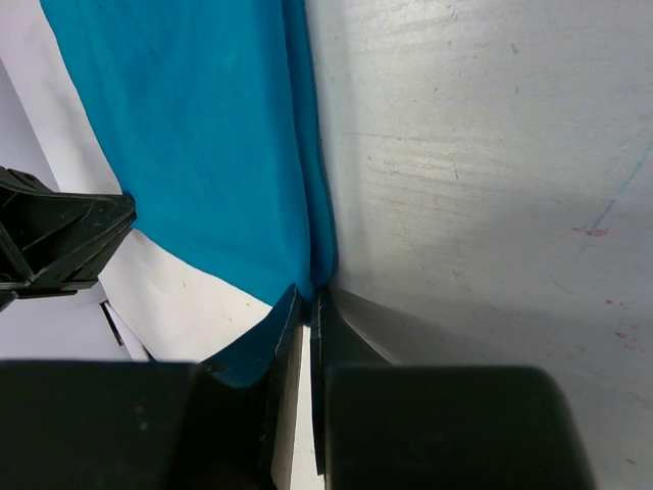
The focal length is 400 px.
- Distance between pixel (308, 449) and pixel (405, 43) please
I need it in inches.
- That's roughly 3.2 in.
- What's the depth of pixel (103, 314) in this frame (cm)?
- I'd estimate 74.2 cm.
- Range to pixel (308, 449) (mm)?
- Somewhere near 62 mm.
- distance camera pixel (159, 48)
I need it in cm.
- I'd estimate 15.5 cm.
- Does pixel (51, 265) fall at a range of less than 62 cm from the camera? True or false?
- True
